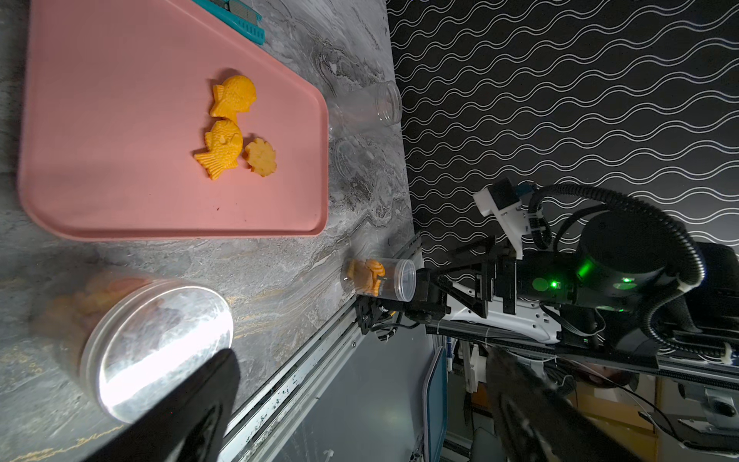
Which would be closer to the fingertips, the pink tray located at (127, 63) or the silver lid located at (168, 326)? Answer in a sentence.
Of the pink tray and the silver lid located at (168, 326), the one the claw is nearest to is the silver lid.

